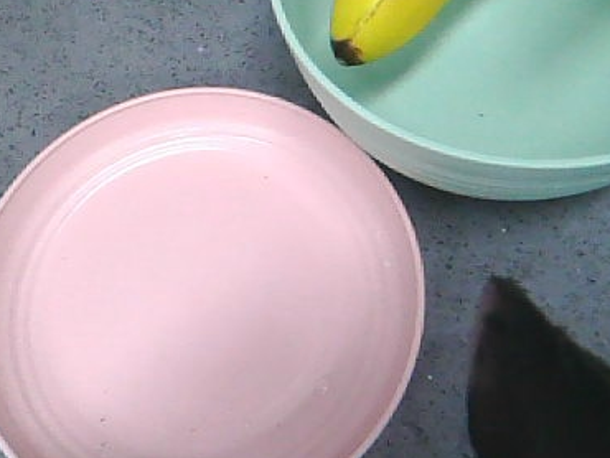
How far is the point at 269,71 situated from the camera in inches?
16.31

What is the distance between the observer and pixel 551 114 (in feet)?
1.25

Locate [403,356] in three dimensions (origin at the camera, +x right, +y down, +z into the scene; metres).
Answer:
(0.038, 0.050, 0.326)

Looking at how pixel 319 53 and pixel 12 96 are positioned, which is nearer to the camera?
pixel 319 53

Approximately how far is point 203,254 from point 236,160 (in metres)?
0.05

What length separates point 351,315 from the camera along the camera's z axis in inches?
13.77

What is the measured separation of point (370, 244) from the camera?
0.36m

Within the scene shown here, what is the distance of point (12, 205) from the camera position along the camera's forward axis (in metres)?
0.36

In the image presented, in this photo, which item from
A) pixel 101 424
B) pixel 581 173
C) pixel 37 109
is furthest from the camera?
pixel 37 109

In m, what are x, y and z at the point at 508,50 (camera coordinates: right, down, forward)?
(0.097, -0.086, 0.398)

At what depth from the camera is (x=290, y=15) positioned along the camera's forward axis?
12.64 inches

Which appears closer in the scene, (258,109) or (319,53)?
(319,53)

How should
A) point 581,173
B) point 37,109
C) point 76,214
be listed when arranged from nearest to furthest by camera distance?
point 581,173 → point 76,214 → point 37,109

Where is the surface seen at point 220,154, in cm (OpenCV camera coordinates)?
(-4.1, -3.6, 38.8)

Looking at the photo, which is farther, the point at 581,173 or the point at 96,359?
the point at 96,359

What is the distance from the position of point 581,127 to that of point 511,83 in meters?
0.04

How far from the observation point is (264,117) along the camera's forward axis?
14.98 inches

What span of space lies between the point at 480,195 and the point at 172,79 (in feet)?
0.59

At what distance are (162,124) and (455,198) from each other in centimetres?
14.2

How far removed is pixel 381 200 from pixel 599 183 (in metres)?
0.09

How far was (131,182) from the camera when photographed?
1.257 ft

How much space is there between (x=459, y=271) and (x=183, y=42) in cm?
18.7

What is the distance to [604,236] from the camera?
36.9 cm
